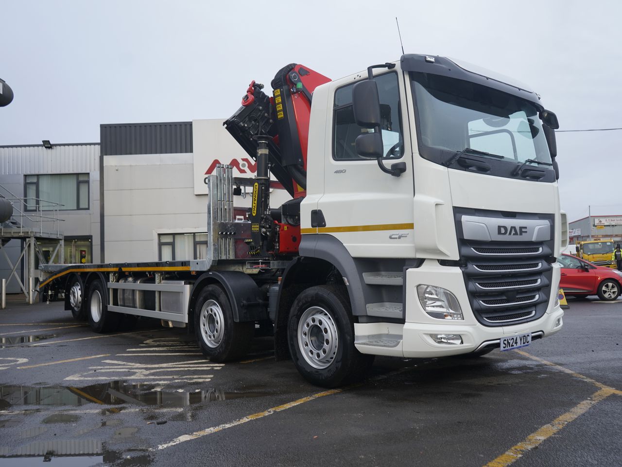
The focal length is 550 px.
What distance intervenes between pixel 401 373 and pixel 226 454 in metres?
3.07

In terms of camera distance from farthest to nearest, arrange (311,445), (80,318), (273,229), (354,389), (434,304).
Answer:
(80,318)
(273,229)
(354,389)
(434,304)
(311,445)

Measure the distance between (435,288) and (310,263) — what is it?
1.69 m

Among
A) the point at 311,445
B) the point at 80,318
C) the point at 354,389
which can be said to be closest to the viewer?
the point at 311,445

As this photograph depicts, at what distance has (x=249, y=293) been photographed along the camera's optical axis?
6.86 metres

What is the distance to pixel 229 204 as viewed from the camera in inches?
299

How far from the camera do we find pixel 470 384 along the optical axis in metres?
5.86

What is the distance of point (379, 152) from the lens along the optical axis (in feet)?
16.5

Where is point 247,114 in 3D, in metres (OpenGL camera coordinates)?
(-0.86, 1.62, -7.50)

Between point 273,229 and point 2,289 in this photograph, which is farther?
point 2,289

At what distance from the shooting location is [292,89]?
694 cm

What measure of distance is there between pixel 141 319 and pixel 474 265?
9391 millimetres

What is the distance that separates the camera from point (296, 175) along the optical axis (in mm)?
7023

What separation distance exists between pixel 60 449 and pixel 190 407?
1309 millimetres

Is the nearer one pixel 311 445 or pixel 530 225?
pixel 311 445

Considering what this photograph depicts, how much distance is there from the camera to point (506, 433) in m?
4.20

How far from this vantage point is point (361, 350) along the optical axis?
5129 mm

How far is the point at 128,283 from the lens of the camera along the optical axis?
31.5 ft

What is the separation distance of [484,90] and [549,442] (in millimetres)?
3366

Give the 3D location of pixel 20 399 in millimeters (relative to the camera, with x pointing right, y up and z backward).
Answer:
(-2992, -1702, -5695)

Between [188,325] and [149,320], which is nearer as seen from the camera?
[188,325]

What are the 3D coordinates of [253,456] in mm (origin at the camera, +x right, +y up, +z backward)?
(-398, -1554, -3861)

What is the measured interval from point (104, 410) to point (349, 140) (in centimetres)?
352
